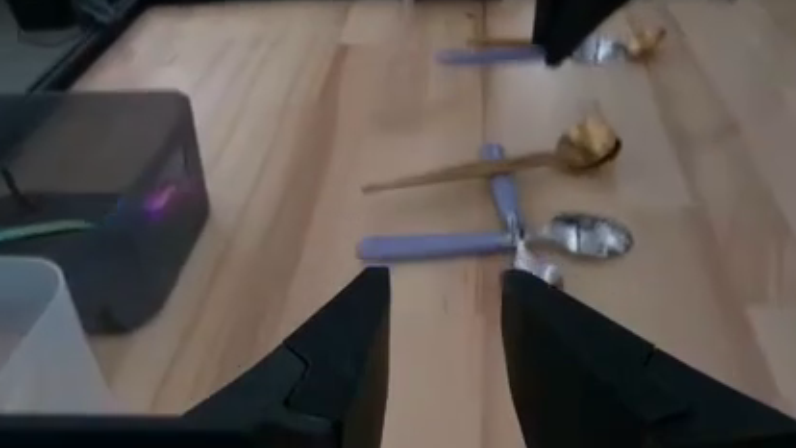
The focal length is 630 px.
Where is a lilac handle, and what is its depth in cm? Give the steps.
Location: (383, 248)
Opposite edges: (358, 251), (509, 241)
Apparent span = sqrt((509 - 358)**2 + (251 - 241)**2) = 151 px
Actual span ~ 9.1 cm
Depth = focal length * actual span / apparent span = 630 * 9.1 / 151 = 38.0 cm
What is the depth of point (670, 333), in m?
0.323
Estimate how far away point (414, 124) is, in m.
0.492
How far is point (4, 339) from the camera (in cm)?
34.5
